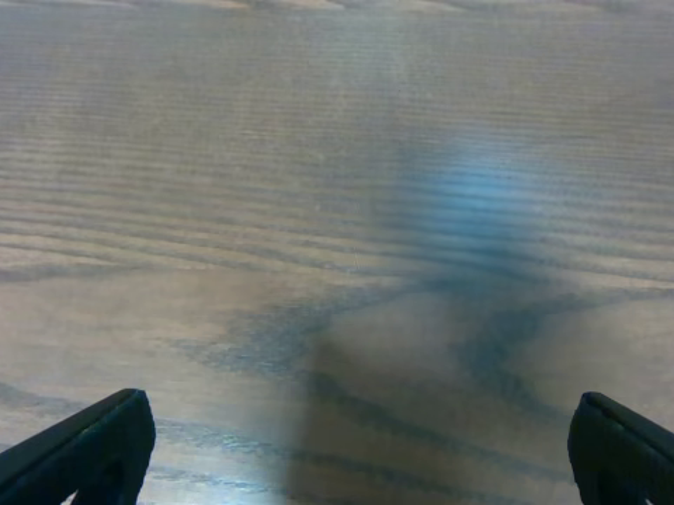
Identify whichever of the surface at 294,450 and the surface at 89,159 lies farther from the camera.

the surface at 89,159

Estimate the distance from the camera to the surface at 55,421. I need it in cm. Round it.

19 cm

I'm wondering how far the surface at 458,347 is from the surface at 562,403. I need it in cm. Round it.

5 cm

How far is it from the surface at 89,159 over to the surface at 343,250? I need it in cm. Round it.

15 cm

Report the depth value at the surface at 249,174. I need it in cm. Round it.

24 cm

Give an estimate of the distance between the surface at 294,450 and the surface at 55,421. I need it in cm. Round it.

10 cm

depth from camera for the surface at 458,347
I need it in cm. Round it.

19 cm

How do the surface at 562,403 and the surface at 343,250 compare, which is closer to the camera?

the surface at 562,403

